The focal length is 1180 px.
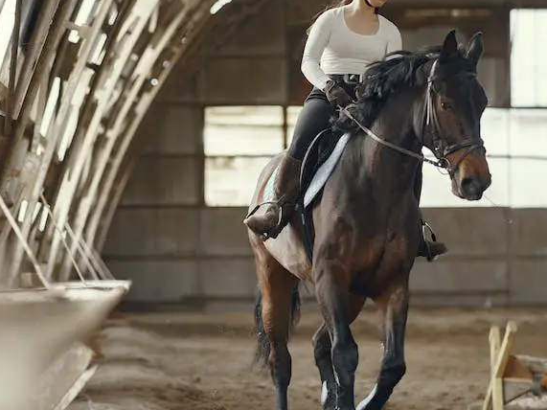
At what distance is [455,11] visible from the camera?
2199 cm

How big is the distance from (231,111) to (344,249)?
1585 centimetres

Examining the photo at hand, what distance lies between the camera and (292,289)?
7440 millimetres

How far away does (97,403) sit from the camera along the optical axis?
28.6 feet

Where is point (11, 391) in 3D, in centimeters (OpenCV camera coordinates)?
(-80, 57, 361)

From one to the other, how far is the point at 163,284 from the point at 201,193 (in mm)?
1833

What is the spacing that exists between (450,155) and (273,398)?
182 inches

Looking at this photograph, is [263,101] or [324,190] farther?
[263,101]

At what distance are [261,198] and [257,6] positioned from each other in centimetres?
1517

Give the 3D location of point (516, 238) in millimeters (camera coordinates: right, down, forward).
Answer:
(4506, 610, 21999)

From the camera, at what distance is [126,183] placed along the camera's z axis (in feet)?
70.7

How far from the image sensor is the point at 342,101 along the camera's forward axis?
243 inches

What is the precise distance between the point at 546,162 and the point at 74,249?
10.5 m

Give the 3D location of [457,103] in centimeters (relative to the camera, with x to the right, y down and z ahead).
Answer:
(90, -49, 576)

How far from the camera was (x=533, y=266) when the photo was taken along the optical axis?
72.4 feet

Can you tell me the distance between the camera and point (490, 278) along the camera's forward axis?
22.0 metres

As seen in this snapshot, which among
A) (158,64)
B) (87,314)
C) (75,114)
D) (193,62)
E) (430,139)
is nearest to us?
(87,314)

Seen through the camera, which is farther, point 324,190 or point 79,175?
point 79,175

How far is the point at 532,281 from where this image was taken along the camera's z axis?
2203 cm

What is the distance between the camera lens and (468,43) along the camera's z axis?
6.05 metres

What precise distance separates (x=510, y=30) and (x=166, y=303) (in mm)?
8135

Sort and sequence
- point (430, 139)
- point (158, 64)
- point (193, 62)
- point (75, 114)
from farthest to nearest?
1. point (193, 62)
2. point (158, 64)
3. point (75, 114)
4. point (430, 139)

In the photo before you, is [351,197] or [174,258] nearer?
[351,197]
